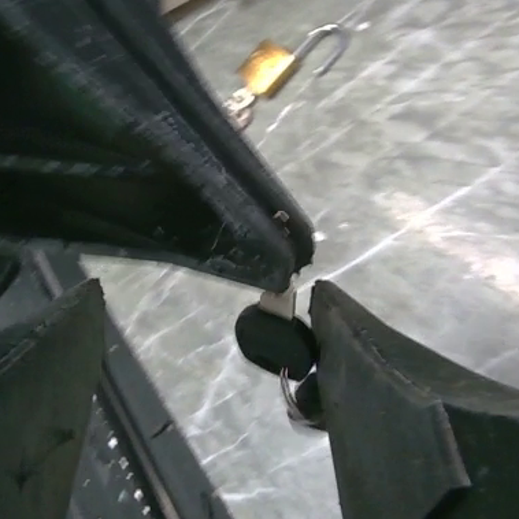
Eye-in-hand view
Operator: Relative to my gripper, is the small brass padlock seen at 266,70 on the left or the right?
Robot: right
Operator: how much further does the gripper need to advance to be level with the small brass padlock seen at 266,70
(in centimetres)
Robot: 23.6 cm
